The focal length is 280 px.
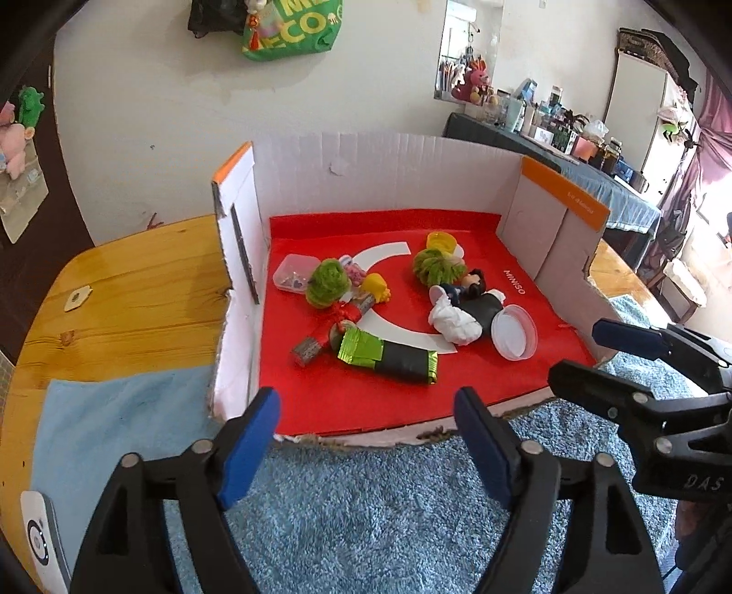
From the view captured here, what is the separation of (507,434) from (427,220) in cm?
25.4

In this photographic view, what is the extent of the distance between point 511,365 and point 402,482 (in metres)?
0.112

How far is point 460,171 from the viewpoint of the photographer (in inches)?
9.74

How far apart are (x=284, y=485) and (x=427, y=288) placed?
186mm

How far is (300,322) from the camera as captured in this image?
0.666ft

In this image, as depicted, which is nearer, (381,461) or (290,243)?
(381,461)

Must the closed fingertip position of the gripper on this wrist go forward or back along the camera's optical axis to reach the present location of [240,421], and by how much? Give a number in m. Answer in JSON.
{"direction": "back", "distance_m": 0.047}

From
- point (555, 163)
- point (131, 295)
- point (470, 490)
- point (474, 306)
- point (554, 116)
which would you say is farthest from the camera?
point (554, 116)

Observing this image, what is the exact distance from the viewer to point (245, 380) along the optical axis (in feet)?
0.520

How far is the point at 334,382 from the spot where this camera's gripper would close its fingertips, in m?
0.044

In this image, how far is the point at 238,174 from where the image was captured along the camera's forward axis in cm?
15.6

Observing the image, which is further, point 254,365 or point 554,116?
point 554,116

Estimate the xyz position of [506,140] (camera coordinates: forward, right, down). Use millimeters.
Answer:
(754, 491, -620)

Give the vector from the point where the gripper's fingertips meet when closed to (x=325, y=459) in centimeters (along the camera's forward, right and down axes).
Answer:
(1.2, -2.3, 4.5)

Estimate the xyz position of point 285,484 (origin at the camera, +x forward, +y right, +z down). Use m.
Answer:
(0.131, -0.045, 0.092)

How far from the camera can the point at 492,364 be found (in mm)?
182

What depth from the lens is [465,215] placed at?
0.285 m

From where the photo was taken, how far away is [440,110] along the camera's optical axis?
3.257ft

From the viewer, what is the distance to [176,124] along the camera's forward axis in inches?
28.66

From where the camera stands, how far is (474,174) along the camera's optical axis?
0.250m

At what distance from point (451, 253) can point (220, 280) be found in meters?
0.226

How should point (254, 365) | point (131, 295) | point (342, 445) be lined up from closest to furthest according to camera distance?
point (342, 445)
point (254, 365)
point (131, 295)

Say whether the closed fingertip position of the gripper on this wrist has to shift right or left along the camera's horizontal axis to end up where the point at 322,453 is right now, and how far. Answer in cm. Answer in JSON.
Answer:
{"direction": "left", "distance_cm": 2.5}

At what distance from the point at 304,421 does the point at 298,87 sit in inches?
46.15

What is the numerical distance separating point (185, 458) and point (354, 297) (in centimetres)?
15.8

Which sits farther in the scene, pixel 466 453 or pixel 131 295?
pixel 131 295

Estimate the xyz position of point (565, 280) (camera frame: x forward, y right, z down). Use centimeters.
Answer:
(21.6, 18.7, -3.4)
